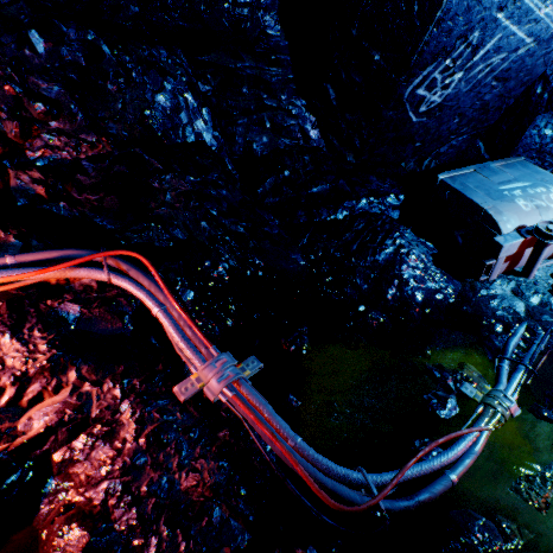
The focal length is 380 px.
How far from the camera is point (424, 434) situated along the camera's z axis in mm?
2385

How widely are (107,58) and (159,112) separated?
1.68 feet

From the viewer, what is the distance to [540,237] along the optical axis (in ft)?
10.9

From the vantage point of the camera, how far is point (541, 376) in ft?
9.16

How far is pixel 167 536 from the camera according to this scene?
6.16 ft

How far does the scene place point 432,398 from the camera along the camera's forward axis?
2.61 m

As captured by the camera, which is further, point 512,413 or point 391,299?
point 391,299

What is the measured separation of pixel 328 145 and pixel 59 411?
3.66 meters

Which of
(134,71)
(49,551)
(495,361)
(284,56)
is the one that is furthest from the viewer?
(284,56)

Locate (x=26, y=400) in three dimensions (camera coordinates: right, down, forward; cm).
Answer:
(-132, 66, 222)

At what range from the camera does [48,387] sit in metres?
2.23

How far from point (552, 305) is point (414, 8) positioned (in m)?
2.90

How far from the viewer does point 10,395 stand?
2.18m

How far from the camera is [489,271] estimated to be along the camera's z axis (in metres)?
3.59

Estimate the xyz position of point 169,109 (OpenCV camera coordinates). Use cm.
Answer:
(-92, -148, 344)

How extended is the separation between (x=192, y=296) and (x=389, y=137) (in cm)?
286

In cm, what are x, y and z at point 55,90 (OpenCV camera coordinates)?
(-166, -143, 308)

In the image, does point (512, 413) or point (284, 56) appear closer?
point (512, 413)

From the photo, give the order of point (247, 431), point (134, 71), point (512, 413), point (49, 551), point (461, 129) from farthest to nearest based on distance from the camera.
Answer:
point (461, 129), point (134, 71), point (512, 413), point (247, 431), point (49, 551)

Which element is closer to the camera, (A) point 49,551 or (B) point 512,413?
(A) point 49,551

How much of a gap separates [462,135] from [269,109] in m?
2.50

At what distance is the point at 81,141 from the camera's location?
10.5 ft

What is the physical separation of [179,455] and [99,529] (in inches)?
17.4
